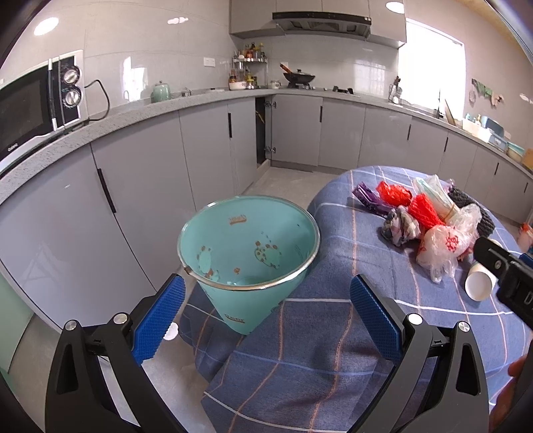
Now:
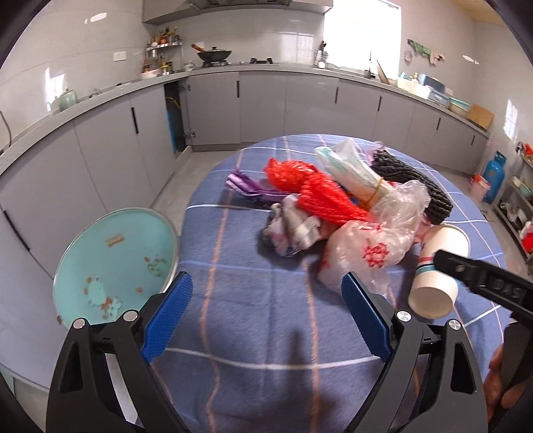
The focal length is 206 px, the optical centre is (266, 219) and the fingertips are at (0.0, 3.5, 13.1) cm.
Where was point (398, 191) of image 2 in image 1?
[464, 210]
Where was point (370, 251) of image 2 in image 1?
[449, 240]
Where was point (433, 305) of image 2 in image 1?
[480, 290]
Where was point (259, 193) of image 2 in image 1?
[377, 203]
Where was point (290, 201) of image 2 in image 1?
[403, 208]
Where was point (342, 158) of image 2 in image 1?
[431, 187]
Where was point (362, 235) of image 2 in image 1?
[445, 231]
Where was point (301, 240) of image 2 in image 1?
[411, 232]
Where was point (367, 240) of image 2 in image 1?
[449, 233]
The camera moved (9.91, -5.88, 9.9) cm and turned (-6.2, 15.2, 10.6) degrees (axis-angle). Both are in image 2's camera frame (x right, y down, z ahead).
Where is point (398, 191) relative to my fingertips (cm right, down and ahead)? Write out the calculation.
Match in image 1: (464, 210)
Lens distortion: too large to triangulate
Depth by eye ≈ 15.6 cm
Right of the camera ≈ 11.9 cm
Down from the camera ≈ -2.5 cm
Offset = (right, down, depth) - fingertips = (11.9, -2.5, 15.6) - (0.0, 3.5, 13.1) = (11.9, -6.0, 2.5) cm
Is that point where the fingertips would close? no
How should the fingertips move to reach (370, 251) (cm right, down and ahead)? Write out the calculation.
Match in image 1: (449, 240)
Lens distortion: too large to triangulate
Depth by eye ≈ 14.1 cm
Right of the camera ≈ 7.9 cm
Down from the camera ≈ 2.5 cm
Offset = (right, down, depth) - fingertips = (7.9, 2.5, 14.1) - (0.0, 3.5, 13.1) = (7.9, -1.0, 1.0) cm
Is that point where the fingertips would close? no
